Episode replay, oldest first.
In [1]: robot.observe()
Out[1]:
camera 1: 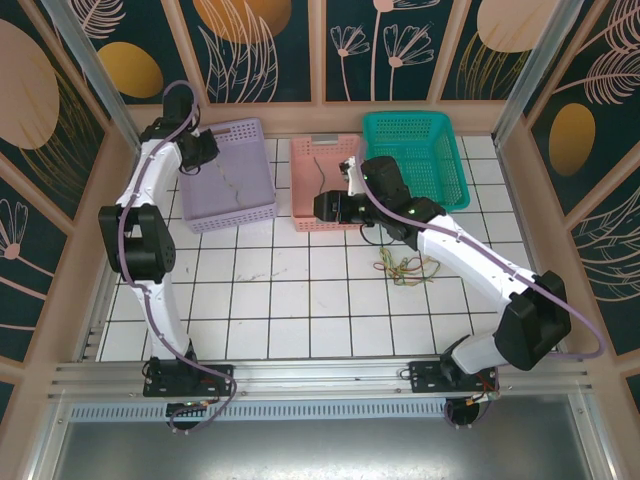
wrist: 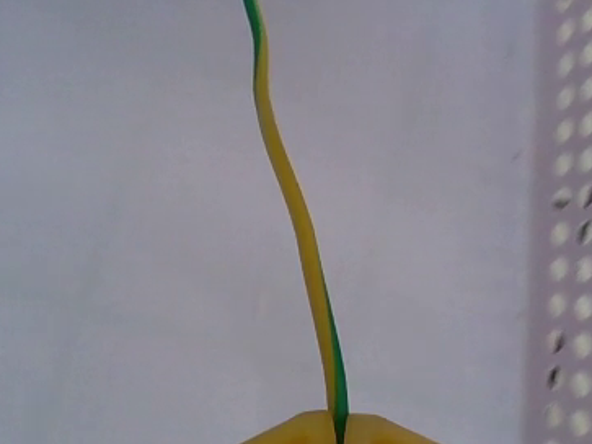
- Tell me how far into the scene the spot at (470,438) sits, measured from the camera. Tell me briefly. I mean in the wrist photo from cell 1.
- 26.4 centimetres.
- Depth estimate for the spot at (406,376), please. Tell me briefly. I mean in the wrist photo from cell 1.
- Close to 25.9 centimetres.
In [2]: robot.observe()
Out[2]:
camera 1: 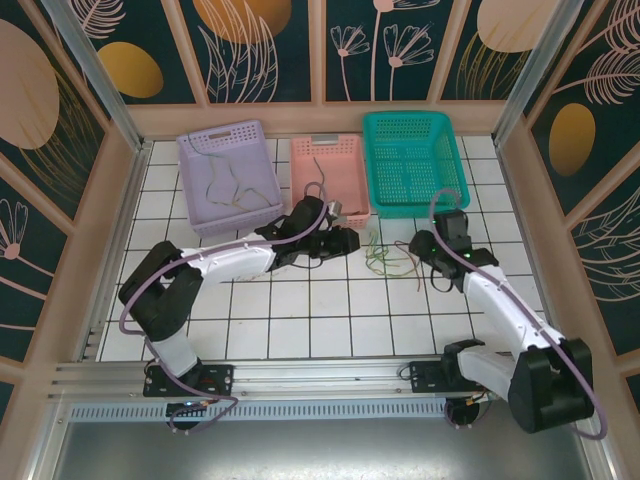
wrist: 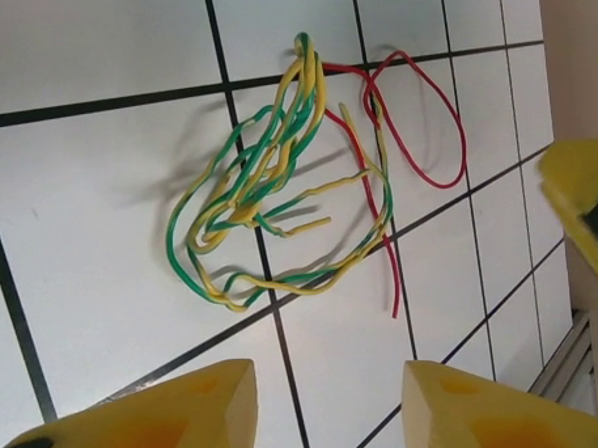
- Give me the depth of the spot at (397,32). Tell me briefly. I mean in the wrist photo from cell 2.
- About 30.5 centimetres.
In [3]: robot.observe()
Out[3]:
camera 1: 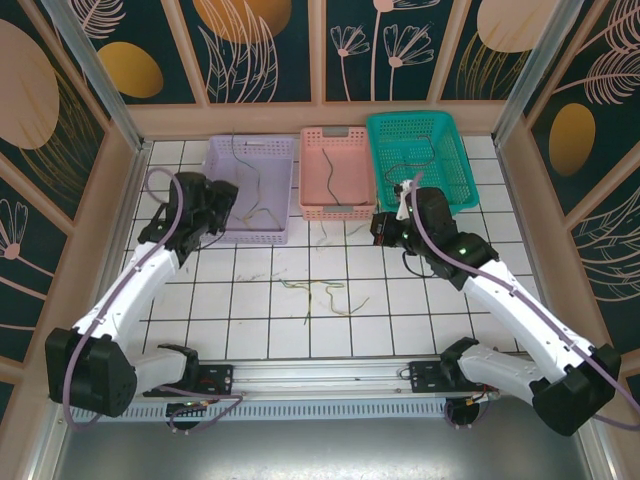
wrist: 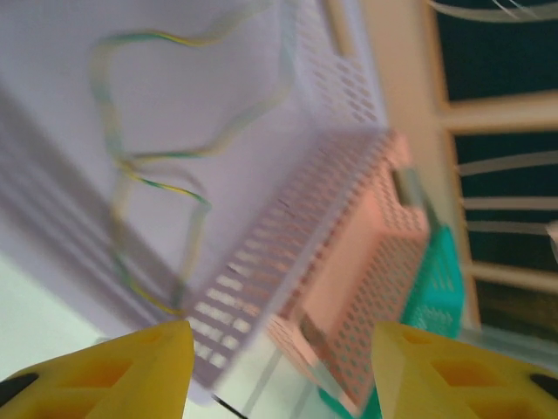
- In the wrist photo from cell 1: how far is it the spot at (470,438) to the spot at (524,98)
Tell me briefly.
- Around 14.8 centimetres, point to point.
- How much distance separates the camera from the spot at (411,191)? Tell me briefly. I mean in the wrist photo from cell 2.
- 31.9 centimetres from the camera.
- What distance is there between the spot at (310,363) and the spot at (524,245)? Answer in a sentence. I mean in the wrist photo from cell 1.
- That's roughly 10.7 centimetres.
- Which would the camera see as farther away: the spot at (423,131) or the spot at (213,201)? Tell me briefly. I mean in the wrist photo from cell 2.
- Farther: the spot at (423,131)
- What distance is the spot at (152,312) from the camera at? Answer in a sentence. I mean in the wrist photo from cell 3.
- I'd estimate 27.9 centimetres.
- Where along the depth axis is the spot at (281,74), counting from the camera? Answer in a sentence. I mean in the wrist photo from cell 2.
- That's 23.9 centimetres.
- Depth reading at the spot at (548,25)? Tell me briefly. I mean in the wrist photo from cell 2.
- Roughly 51.7 centimetres from the viewpoint.
